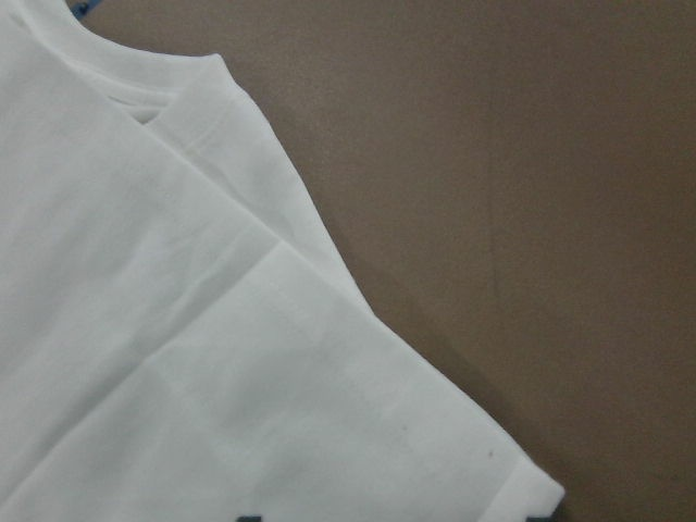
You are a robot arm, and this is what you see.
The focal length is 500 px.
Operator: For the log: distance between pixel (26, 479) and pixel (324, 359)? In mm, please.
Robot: About 111 mm apart.
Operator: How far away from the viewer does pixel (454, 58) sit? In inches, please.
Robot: Somewhere near 8.0 in.
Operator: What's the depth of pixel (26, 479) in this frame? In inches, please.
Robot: Around 6.8 in.
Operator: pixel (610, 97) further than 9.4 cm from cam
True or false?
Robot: True.
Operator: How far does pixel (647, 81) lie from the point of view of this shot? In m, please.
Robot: Roughly 0.188 m from the viewpoint.
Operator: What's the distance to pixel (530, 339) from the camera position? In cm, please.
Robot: Somewhere near 16.7 cm.
